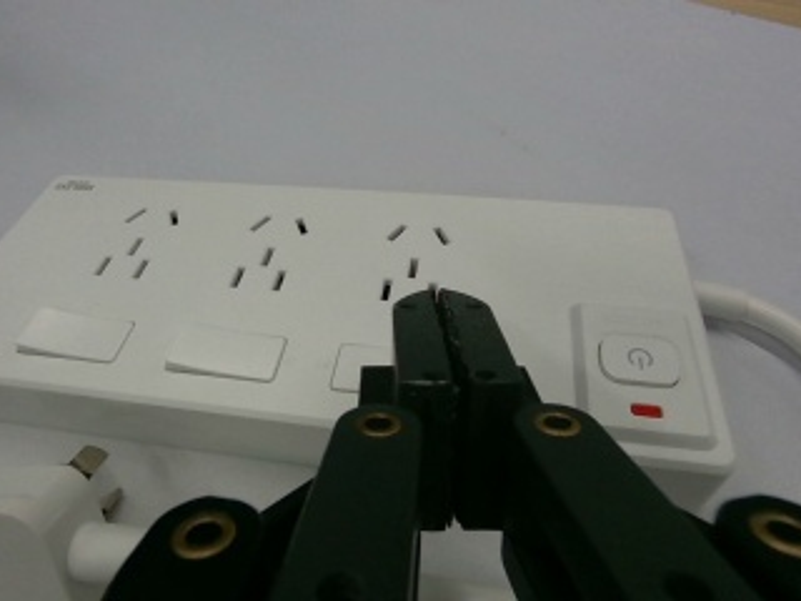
[request] What is the depth value of the power button? Roughly is fine.
[reply] 13cm
[request] Give me the range from the camera to the red indicator. Roughly is fine.
[reply] 12cm
